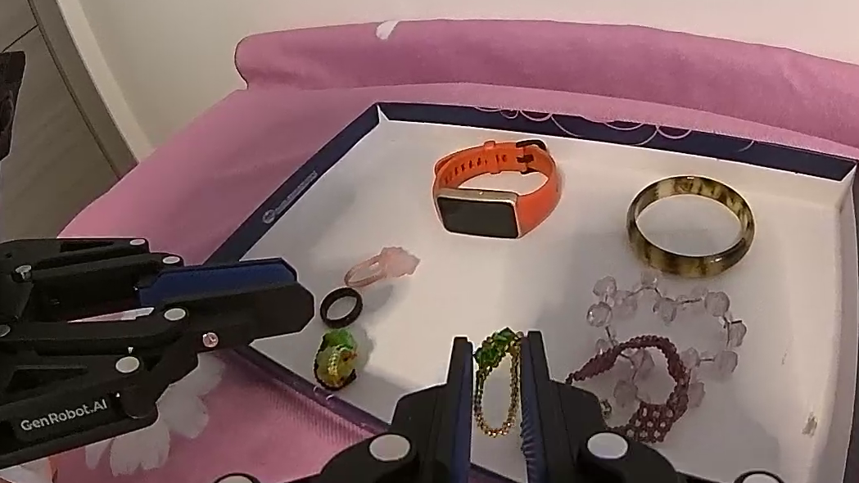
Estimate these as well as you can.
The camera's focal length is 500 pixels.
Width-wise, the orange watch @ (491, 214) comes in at 6.3 cm.
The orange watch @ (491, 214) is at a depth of 23.9 cm.
